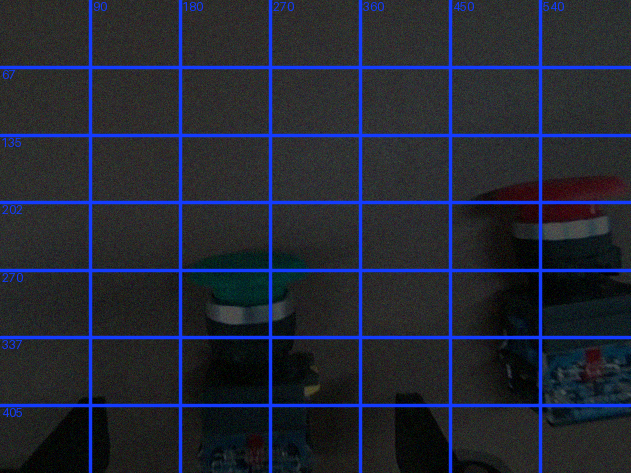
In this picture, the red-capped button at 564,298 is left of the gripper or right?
Right.

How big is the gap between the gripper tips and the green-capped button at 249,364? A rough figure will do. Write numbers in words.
Two centimetres.

